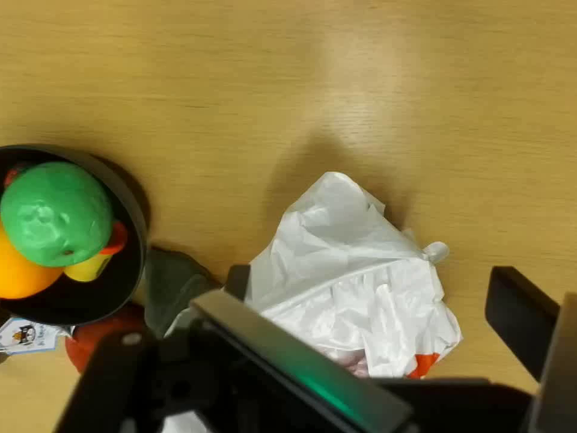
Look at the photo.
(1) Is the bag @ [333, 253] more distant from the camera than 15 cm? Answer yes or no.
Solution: Yes.
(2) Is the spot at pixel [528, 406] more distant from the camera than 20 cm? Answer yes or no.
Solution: No.
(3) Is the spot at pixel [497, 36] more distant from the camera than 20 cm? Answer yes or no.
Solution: Yes.
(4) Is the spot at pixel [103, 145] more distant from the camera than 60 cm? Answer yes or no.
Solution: No.
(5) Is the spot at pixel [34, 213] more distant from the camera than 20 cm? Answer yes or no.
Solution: Yes.
